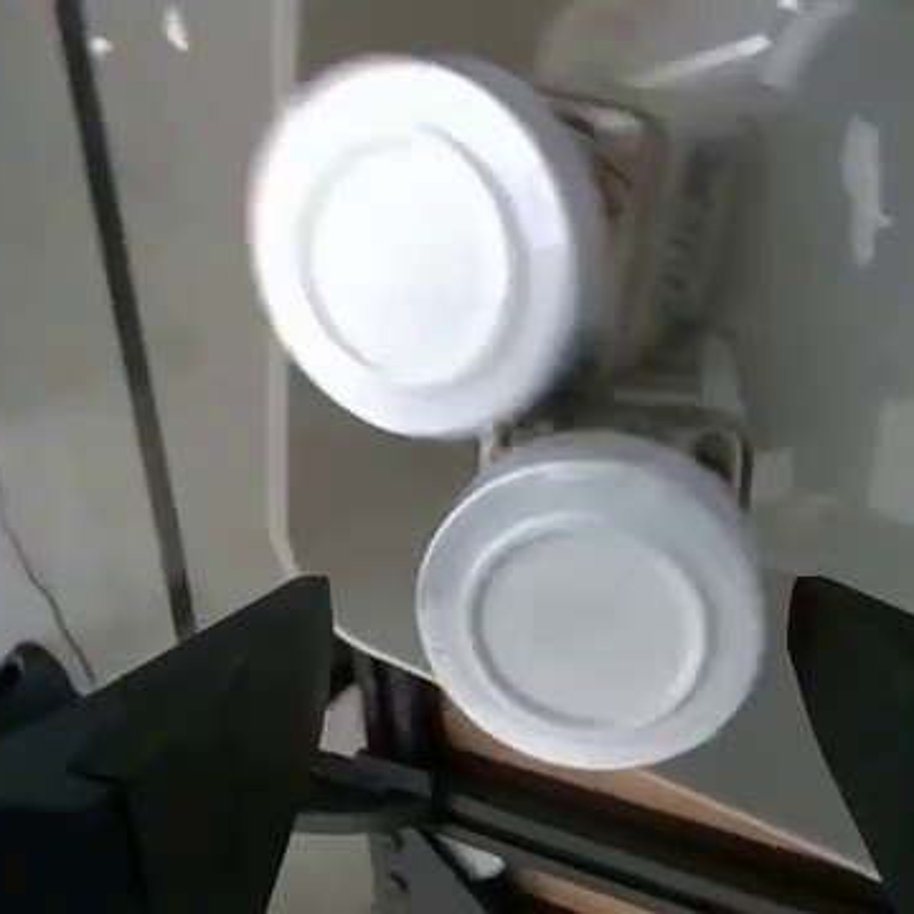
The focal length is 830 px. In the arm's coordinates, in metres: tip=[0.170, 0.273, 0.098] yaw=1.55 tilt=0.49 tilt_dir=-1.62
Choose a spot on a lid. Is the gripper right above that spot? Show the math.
Lid: pixel (590, 592)
Going straight down, the gripper lands at: (575, 609)
Error right in the image ≈ 0.008 m
Error up in the image ≈ 0.010 m
Image right, in the arm's axes = (cos(yaw), sin(yaw)) = (cos(1.55), sin(1.55)) = (0.021, 1.000)
Image up, in the arm's axes = (-sin(yaw), cos(yaw)) = (-1.000, 0.021)
Move = error right × image right + error up × image up = 0.008 × (0.021, 1.000) + 0.010 × (-1.000, 0.021) = (-0.010, 0.008) m
Target = tip + move = (0.170, 0.273) + (-0.010, 0.008) = (0.160, 0.281) m
Length of the move = √((-0.010)² + 0.008²) = 0.013 m
Lined up (within 0.02 m)? 0.013 < 0.02, so yes
